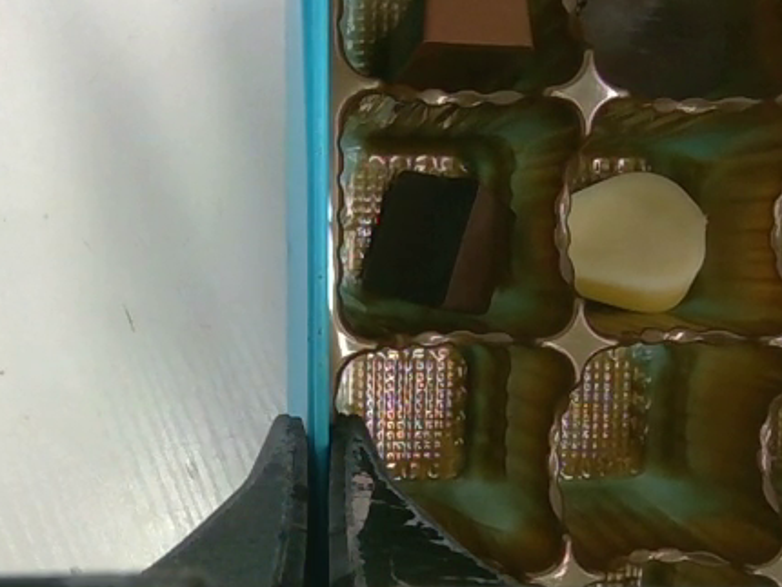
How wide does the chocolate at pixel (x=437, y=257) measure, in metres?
Just about 0.033 m.

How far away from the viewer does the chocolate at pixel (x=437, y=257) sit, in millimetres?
The camera is 184 mm from the chocolate at pixel (x=437, y=257).

